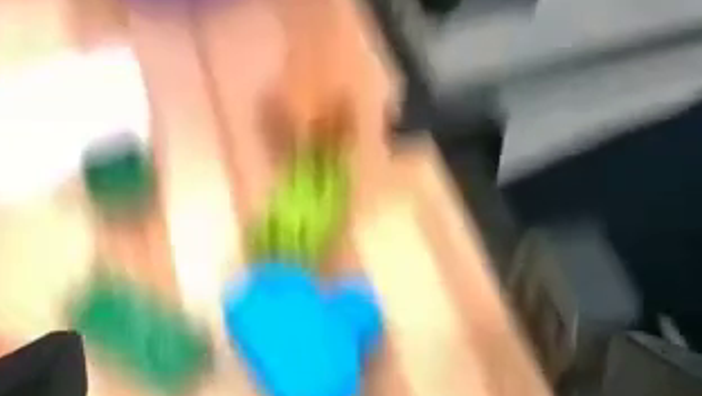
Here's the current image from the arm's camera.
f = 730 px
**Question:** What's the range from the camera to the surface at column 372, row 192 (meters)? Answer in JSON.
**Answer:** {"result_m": 0.377}

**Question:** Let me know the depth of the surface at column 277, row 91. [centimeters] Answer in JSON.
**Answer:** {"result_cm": 42.5}

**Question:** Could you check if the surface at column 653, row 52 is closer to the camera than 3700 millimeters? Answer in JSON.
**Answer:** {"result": true}

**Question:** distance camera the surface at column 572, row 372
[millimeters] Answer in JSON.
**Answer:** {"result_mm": 293}

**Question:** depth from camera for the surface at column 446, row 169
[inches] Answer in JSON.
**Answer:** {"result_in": 15.1}

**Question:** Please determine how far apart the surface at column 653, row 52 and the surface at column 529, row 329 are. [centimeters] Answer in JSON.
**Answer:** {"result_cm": 150.9}

